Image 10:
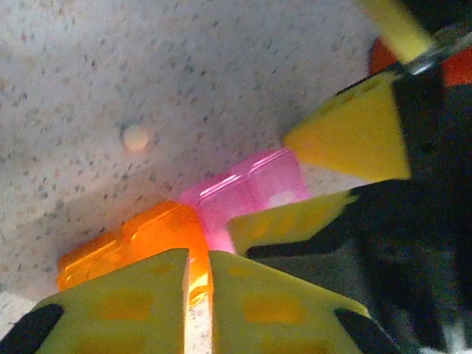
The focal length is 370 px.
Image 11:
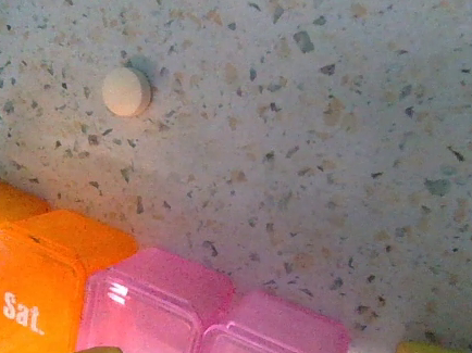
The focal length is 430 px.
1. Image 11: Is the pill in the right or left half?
left
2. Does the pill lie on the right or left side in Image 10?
left
